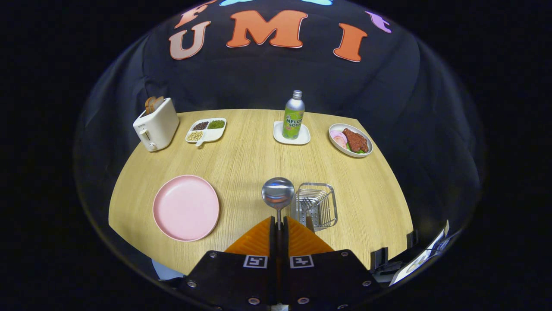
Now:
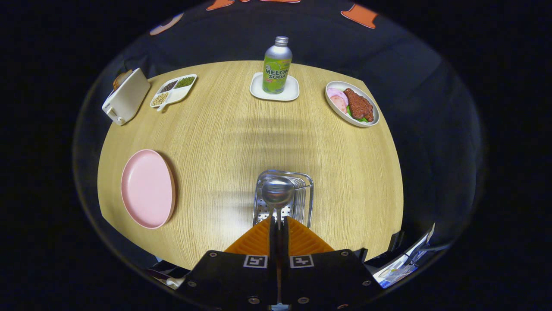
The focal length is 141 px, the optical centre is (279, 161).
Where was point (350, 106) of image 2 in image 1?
[349, 143]
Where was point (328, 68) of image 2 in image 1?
[328, 113]
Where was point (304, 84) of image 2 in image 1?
[312, 129]
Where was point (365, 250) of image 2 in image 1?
[385, 249]
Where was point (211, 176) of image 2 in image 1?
[252, 199]
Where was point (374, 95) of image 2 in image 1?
[367, 129]
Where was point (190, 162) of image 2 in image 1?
[232, 189]
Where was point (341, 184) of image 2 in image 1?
[352, 199]
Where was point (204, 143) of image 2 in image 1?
[243, 175]
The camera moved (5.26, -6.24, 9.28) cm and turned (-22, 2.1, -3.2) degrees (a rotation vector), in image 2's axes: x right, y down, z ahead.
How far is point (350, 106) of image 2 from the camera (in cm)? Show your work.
In image 1: (349, 143)
Lens distortion: too large to triangulate
Depth by eye ~ 34.0 cm
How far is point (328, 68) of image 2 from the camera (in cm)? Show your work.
In image 1: (328, 113)
Lens distortion: too large to triangulate
Depth by eye ~ 49.2 cm
